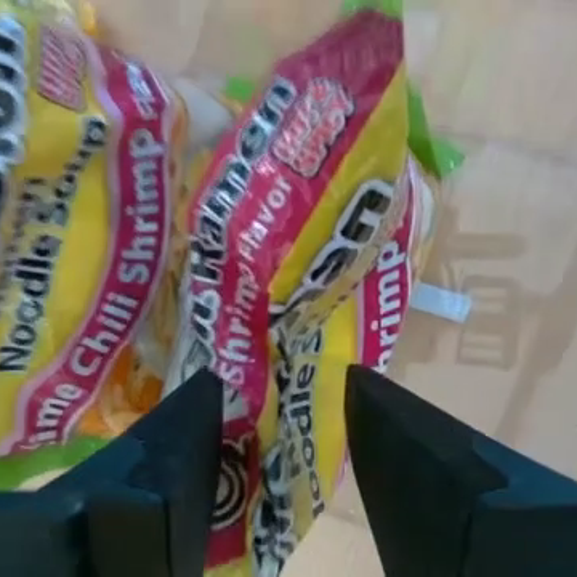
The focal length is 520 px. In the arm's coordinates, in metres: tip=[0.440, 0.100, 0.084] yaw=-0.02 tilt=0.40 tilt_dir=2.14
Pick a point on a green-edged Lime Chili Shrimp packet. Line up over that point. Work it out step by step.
Green-edged Lime Chili Shrimp packet: at (303, 274)
Where the gripper would land: (281, 384)
Offset right in the image: about 0.007 m
Offset up in the image: about 0.023 m
Image right, in the arm's axes = (cos(yaw), sin(yaw)) = (cos(-0.02), sin(-0.02)) = (1.000, -0.020)
Image up, in the arm's axes = (-sin(yaw), cos(yaw)) = (0.020, 1.000)
Move = offset right * image right + offset up * image up = 0.007 * (1.000, -0.020) + 0.023 * (0.020, 1.000) = (0.007, 0.023) m
Goal = tip + move = (0.440, 0.100) + (0.007, 0.023) = (0.447, 0.123) m
Length of the move = sqrt(0.007^2 + 0.023^2) = 0.024 m
Lined up before the move (within 0.02 m)? 0.024 >= 0.02, so no
